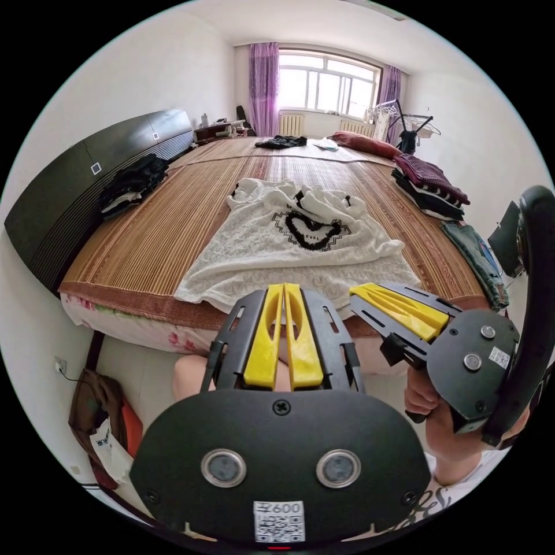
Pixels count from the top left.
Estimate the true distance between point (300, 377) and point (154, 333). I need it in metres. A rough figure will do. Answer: It's about 0.46 m.
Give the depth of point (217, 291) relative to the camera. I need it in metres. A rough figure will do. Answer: That's 0.38 m.
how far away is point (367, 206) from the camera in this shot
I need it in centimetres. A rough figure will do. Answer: 61 cm, roughly.
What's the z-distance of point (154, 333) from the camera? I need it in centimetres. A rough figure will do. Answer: Estimated at 35 cm.
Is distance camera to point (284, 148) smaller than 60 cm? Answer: no
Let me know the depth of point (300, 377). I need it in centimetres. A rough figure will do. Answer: Somewhere near 6 cm.
